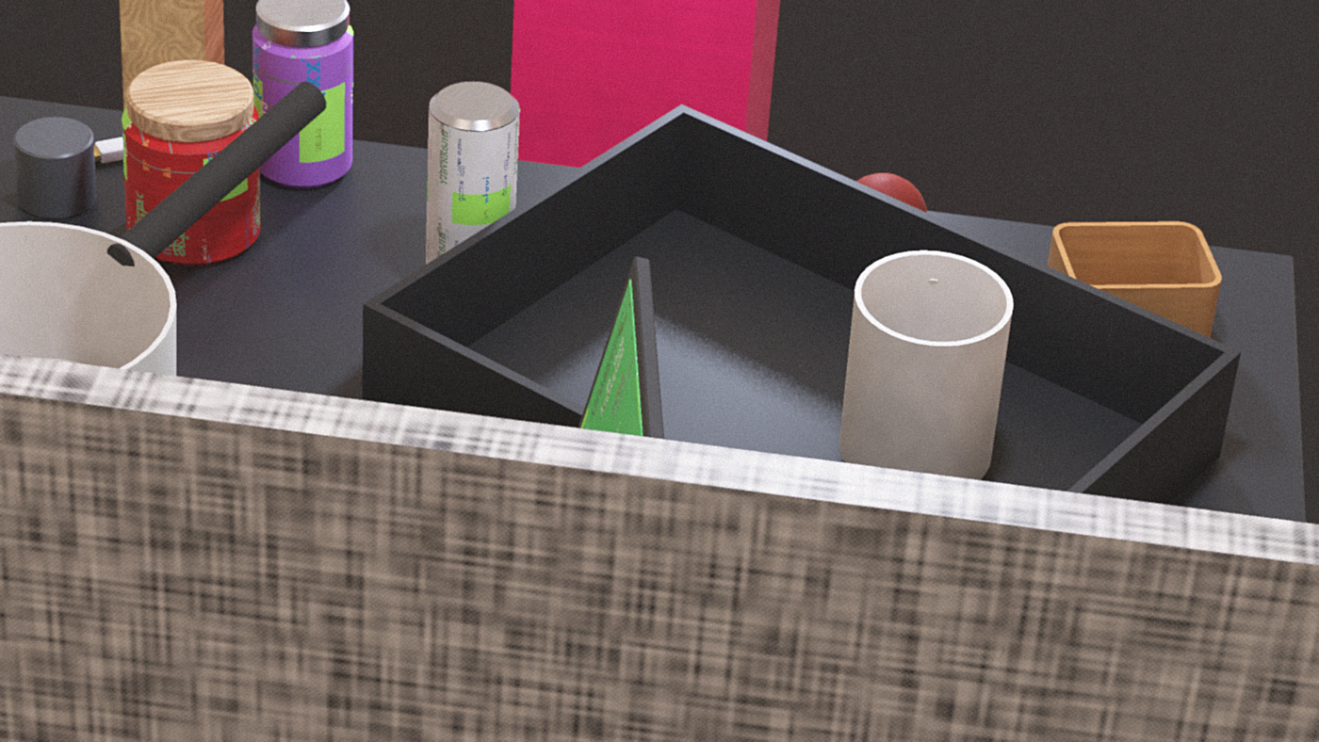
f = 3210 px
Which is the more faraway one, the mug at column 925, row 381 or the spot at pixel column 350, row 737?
mug at column 925, row 381

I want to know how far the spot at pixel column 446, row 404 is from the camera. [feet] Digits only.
5.9

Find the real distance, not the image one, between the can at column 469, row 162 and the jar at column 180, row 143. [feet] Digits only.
0.6

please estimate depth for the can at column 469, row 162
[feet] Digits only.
6.2

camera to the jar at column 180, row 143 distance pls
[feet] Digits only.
6.3

